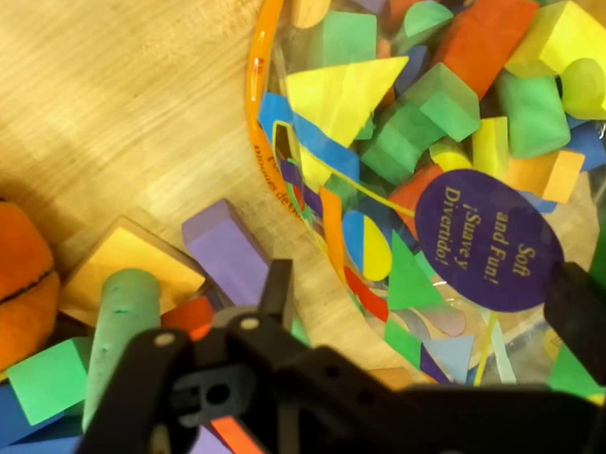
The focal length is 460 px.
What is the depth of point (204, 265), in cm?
33.3
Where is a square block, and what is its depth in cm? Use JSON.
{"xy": [48, 376], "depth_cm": 27.9}
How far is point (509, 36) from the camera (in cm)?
28.2
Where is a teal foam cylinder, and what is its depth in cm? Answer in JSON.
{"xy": [528, 95], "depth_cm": 30.7}
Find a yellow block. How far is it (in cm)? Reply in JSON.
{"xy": [567, 48], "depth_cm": 27.2}
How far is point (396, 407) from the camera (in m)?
0.080
